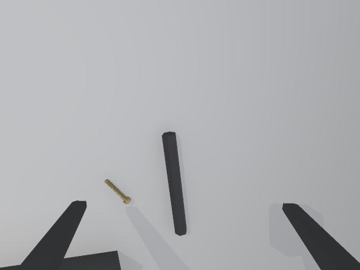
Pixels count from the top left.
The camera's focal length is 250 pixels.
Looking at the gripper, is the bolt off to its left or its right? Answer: The bolt? left.
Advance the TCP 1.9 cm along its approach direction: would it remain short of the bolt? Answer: yes
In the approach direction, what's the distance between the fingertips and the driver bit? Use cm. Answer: 4.4 cm.
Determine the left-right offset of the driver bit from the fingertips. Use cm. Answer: About 0.4 cm to the left, I think.
